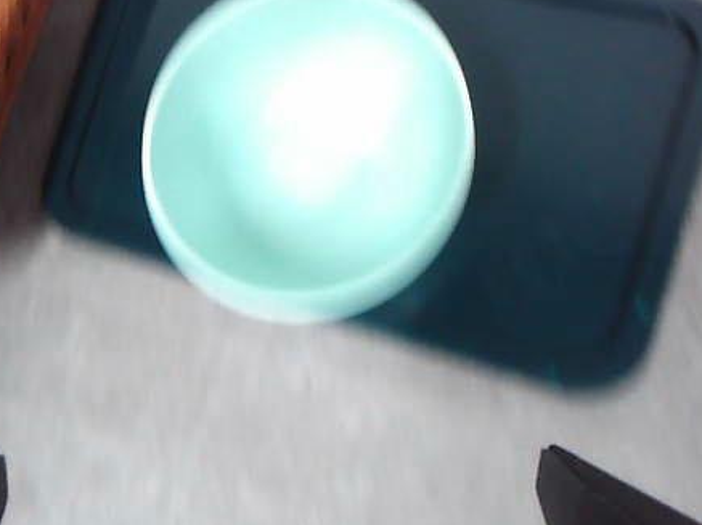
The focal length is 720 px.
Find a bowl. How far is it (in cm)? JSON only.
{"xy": [307, 140], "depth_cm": 31.4}
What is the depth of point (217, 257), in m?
0.275
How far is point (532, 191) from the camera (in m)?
0.294
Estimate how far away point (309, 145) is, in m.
0.314
